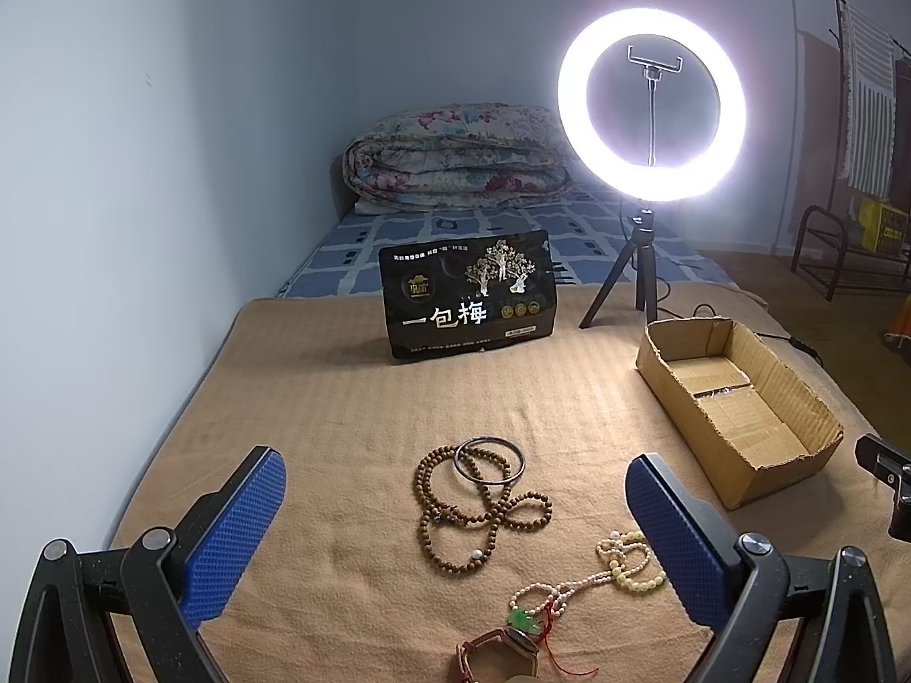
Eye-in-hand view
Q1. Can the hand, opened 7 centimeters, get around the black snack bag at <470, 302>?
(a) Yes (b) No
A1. b

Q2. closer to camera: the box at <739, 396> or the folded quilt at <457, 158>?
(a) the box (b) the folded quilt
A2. a

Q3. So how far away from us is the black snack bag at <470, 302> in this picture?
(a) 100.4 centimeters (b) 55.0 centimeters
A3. b

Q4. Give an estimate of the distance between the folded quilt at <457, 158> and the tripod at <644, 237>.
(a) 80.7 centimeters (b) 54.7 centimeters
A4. a

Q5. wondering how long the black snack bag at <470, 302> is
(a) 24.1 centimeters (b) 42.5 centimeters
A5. a

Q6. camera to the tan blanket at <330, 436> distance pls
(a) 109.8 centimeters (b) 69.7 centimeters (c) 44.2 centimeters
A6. c

